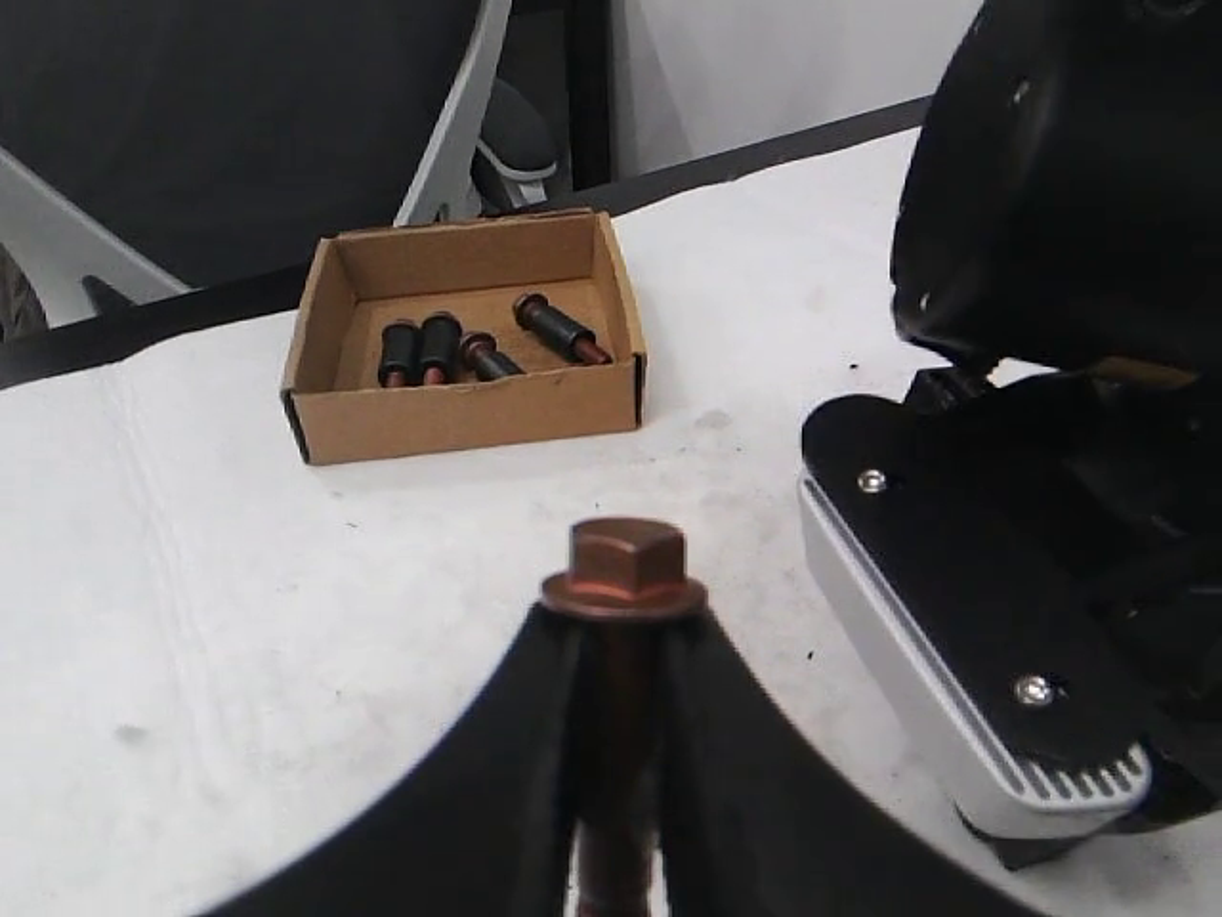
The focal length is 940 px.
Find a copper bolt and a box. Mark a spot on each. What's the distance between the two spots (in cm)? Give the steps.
Copper bolt: at (627, 566), depth ≈ 10.9 cm
Box: at (459, 409), depth ≈ 40.1 cm
Difference in the image plane ≈ 7.0 cm
Depth difference = 40.1 − 10.9 = 29.2 cm
Distance = √(difference in the image plane² + depth difference²) = √(7.0² + 29.2²) = 30.0 cm
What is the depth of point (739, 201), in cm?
62.5
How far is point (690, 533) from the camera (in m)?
0.366
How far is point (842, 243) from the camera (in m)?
0.565
